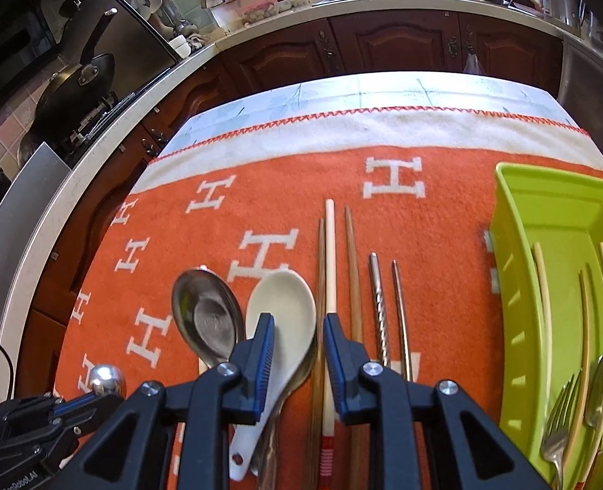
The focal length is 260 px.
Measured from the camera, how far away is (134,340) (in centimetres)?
17.3

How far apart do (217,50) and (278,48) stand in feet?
0.618

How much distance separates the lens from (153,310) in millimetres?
184

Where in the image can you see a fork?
[559,421]

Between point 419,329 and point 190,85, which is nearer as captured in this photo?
point 419,329

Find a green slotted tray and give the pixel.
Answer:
(517,226)

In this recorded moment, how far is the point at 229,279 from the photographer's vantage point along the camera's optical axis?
0.577ft

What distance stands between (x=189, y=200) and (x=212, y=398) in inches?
9.00

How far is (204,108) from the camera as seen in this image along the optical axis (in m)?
0.594

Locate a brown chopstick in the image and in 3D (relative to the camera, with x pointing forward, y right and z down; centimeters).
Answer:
(320, 284), at (15.0, 1.1, 2.3)

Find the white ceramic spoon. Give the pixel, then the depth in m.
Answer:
[285,305], 0.137 m

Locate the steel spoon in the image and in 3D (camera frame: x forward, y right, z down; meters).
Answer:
[208, 313], at (0.140, -0.055, 0.040)

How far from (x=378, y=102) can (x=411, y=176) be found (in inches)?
5.28

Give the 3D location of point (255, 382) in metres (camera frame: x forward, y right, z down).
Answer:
(0.074, -0.015, 0.045)

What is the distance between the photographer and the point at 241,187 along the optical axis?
0.753 feet

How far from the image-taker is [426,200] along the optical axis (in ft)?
0.527

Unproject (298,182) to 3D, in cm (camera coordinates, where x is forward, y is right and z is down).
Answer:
(20.7, -0.2, -5.2)

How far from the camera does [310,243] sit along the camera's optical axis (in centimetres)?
17.1

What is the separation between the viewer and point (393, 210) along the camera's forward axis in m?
0.164

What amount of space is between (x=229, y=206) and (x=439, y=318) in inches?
7.34

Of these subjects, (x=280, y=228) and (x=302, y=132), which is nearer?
(x=280, y=228)

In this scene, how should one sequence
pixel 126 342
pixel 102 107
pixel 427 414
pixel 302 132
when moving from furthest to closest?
1. pixel 102 107
2. pixel 302 132
3. pixel 126 342
4. pixel 427 414
